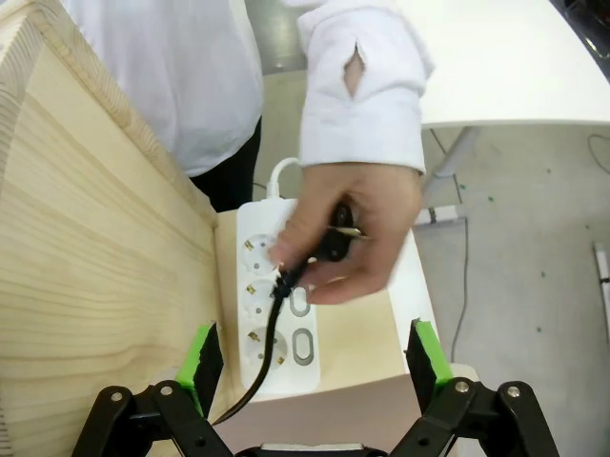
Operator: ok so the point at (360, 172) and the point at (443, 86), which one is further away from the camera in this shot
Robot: point at (443, 86)
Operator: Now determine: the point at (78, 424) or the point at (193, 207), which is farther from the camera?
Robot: point at (193, 207)
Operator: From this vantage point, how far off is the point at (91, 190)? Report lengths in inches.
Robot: 5.3
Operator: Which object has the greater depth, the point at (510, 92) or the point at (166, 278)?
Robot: point at (510, 92)
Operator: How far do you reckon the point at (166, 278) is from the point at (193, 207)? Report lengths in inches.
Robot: 4.1
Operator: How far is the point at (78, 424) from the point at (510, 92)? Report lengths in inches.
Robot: 25.5
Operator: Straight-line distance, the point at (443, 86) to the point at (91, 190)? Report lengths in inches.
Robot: 20.1
